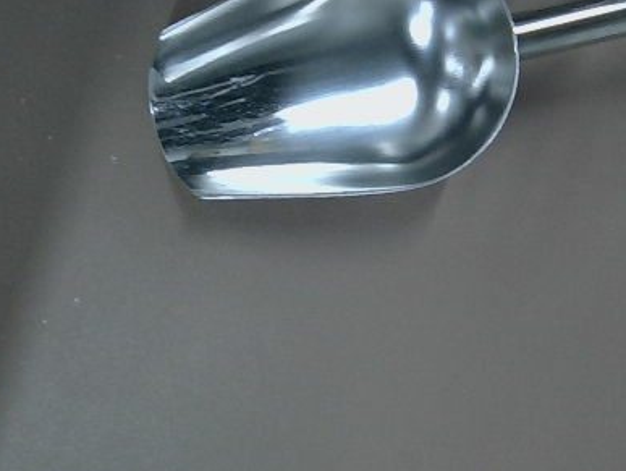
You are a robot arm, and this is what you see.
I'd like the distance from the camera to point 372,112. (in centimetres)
30.5
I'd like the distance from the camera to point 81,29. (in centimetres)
30.7
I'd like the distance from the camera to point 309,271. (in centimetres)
33.3
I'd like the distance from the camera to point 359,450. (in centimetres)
34.5
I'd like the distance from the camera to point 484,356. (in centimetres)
34.9
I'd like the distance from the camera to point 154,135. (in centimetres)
31.6
